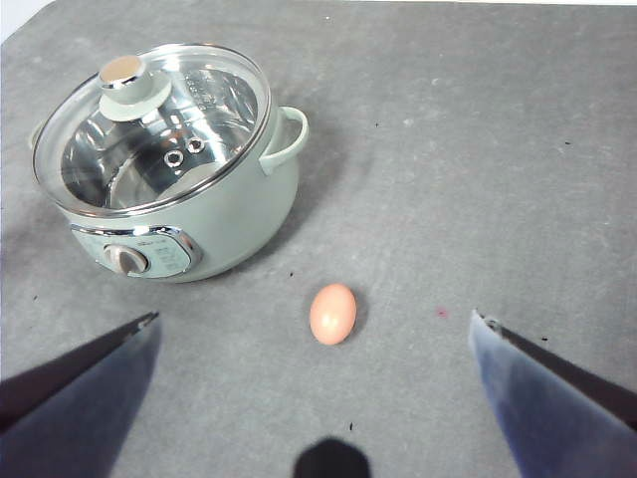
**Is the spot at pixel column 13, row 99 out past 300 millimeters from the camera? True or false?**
true

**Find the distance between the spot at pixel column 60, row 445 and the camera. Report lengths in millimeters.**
Around 84 millimeters.

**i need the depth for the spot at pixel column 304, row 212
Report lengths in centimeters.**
52.0 centimeters, roughly.

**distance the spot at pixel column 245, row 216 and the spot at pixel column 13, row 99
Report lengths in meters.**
0.589 meters

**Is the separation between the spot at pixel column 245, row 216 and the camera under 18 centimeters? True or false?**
false

